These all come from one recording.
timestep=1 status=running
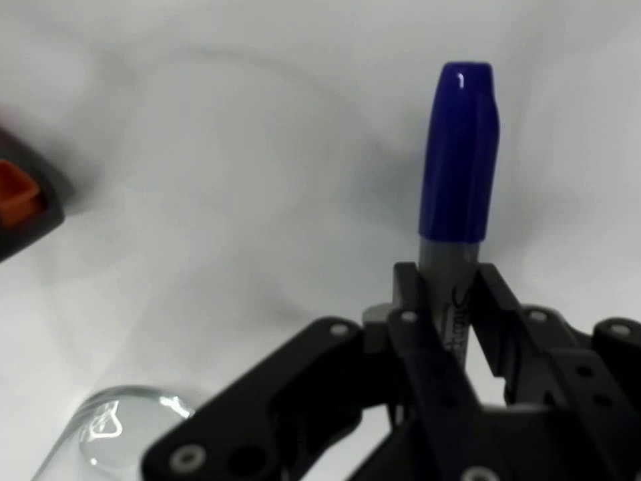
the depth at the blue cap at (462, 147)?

129 mm

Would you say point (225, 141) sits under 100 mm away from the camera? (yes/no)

no

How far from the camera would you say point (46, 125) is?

219 mm

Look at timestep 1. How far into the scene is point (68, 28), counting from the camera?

202 mm

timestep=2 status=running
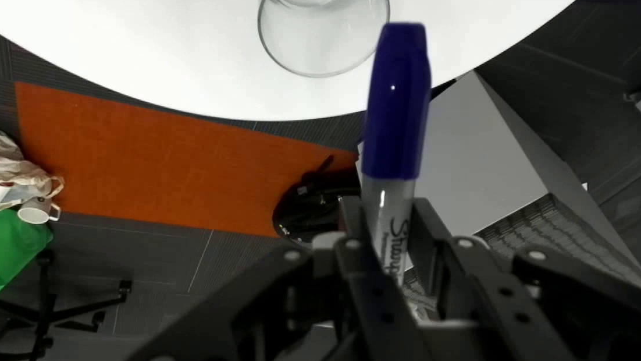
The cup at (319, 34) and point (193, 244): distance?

1843 mm

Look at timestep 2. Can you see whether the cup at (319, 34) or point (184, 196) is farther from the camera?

point (184, 196)

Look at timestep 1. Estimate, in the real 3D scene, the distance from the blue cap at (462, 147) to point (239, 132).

118 mm

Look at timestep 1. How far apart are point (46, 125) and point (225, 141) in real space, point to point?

75 mm

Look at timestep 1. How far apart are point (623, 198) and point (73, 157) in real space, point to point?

255 mm

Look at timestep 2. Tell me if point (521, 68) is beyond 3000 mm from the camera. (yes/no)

no

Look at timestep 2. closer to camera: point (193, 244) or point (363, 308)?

point (363, 308)

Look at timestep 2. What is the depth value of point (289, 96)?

414 mm

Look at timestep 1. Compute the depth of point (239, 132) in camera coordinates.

219 mm

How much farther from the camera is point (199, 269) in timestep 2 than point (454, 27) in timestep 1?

1993 mm

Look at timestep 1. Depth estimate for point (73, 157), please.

225 mm

